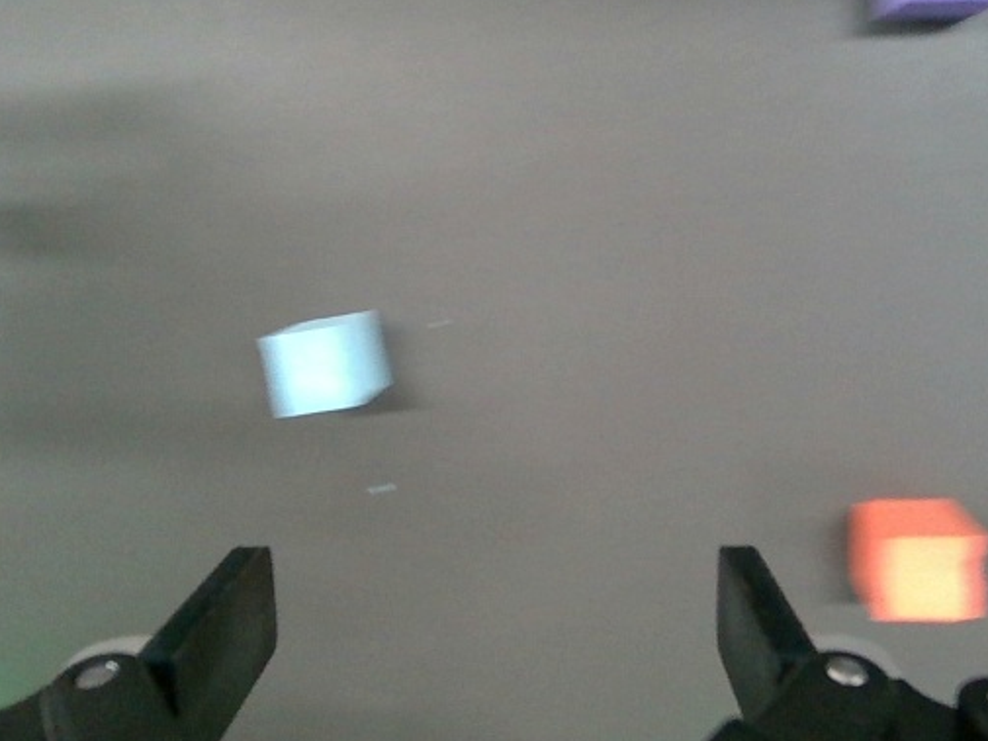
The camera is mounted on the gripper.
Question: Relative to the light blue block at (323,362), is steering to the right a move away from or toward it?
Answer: away from

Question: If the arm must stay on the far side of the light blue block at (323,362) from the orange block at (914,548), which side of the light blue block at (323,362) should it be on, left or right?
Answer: left

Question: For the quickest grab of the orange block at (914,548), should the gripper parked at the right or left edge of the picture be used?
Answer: right

